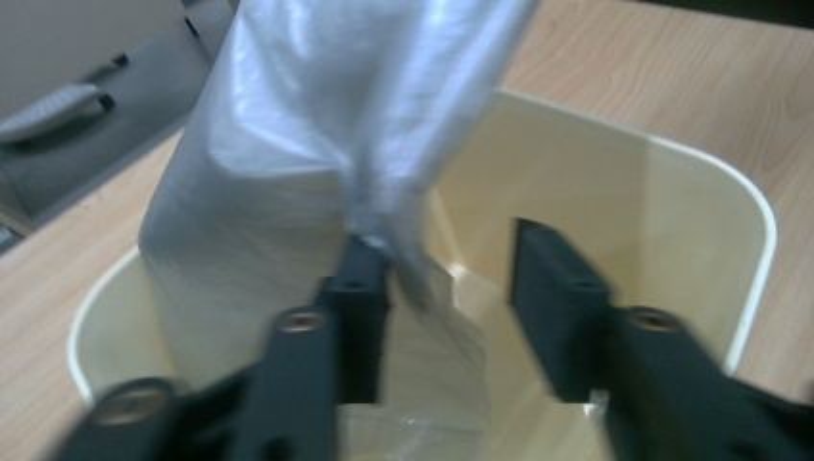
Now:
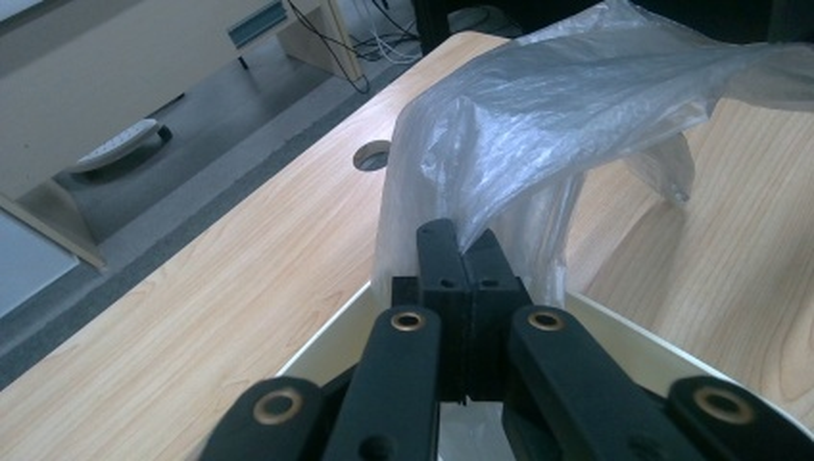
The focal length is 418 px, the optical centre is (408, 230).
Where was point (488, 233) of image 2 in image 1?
moved
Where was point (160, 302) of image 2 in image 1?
[96, 224]
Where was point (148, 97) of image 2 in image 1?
[85, 54]
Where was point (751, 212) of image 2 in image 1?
[689, 112]
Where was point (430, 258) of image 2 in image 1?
on the gripper
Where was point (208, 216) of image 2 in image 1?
hidden
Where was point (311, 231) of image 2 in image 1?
hidden
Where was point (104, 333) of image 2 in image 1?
[32, 256]
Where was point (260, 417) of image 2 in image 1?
on the gripper
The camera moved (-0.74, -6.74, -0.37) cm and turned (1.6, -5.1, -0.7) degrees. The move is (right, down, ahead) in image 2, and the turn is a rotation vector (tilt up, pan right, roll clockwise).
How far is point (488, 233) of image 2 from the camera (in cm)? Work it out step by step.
In image 1: it moved, so can't triangulate
Depth by eye ≈ 11.0 cm
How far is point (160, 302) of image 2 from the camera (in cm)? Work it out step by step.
In image 1: (96, 224)
Lens distortion: small
Without the rotation = (96, 224) rotated by (-1.6, 5.1, 0.7) degrees = (151, 232)
Parallax in y = 232 − 302 = -70 px
Pixels from centre = 232 − 230 = 2 px
Depth = (focal length × move down − pixels from centre × move ahead) ÷ parallax = (418 × (-6.74) − 2 × (-0.37)) ÷ (-70) = (-2817.32 − (-0.74)) ÷ (-70) = -2816.58 ÷ (-70) = 40.2 cm
